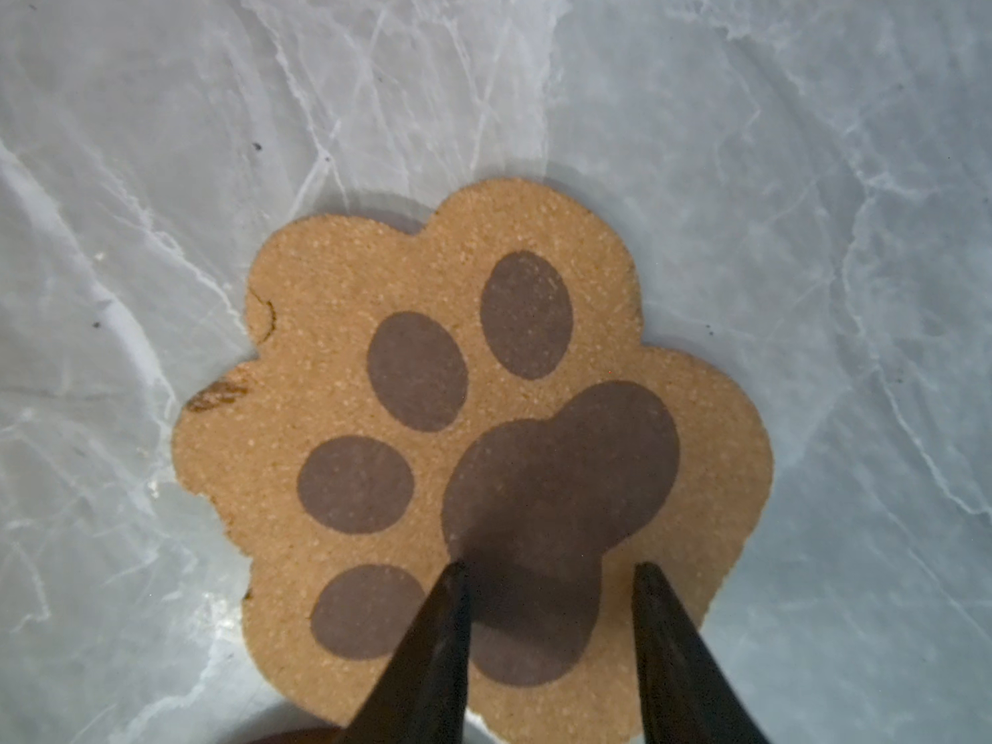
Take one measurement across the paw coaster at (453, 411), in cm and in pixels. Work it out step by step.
True span ≈ 11.8 cm
Edges: (247, 362), (717, 589)
Apparent span = sqrt((717 - 247)^2 + (589 - 362)^2) = 522 px
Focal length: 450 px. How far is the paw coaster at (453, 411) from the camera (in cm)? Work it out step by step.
Depth = focal length * true span / apparent span = 450 * 11.8 / 522 = 10.2 cm
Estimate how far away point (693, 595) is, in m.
0.105
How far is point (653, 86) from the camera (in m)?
0.102
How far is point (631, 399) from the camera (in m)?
0.102
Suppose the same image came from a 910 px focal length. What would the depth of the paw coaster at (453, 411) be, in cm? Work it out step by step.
Depth = focal length * true span / apparent span = 910 * 11.8 / 522 = 20.6 cm
